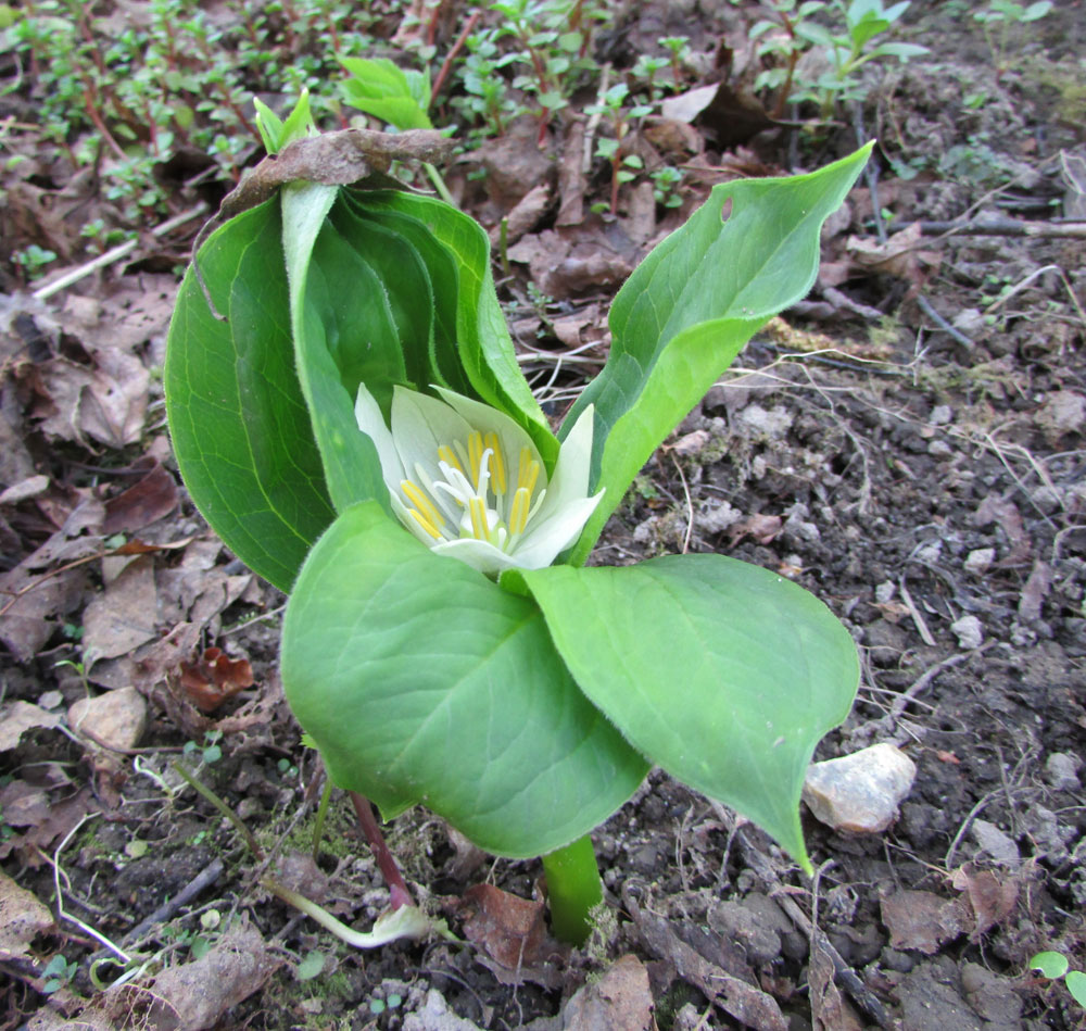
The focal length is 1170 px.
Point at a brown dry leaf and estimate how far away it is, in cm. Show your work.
Location: (335, 162)
Edge pixels: (224, 199), (452, 140)
Size in pixels = sqrt((452 - 224)^2 + (199 - 140)^2) = 236 px
Physical size ≈ 5.3 cm
Depth = focal length * physical size / size in pixels = 1170 * 5.3 / 236 = 26.3 cm
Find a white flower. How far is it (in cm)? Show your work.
Location: (478, 479)
Edge pixels: (356, 416), (580, 529)
Size in pixels = sqrt((580 - 356)^2 + (529 - 416)^2) = 251 px
Physical size ≈ 6.6 cm
Depth = focal length * physical size / size in pixels = 1170 * 6.6 / 251 = 30.8 cm
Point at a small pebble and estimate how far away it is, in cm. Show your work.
Location: (860, 789)
Edge pixels: (808, 806), (916, 769)
Size in pixels = sqrt((916 - 808)^2 + (806 - 769)^2) = 114 px
Physical size ≈ 3.3 cm
Depth = focal length * physical size / size in pixels = 1170 * 3.3 / 114 = 33.9 cm
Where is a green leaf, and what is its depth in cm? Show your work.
Location: (699, 313)
Edge pixels: (572, 561), (869, 143)
Size in pixels = sqrt((869 - 572)^2 + (561 - 143)^2) = 513 px
Physical size ≈ 12.1 cm
Depth = focal length * physical size / size in pixels = 1170 * 12.1 / 513 = 27.6 cm
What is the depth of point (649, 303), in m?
0.300
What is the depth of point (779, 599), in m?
0.265
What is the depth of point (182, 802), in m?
0.358
